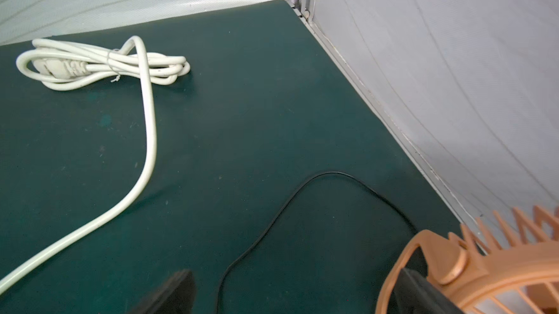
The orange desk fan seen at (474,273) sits 9 cm from the gripper's fingertips.
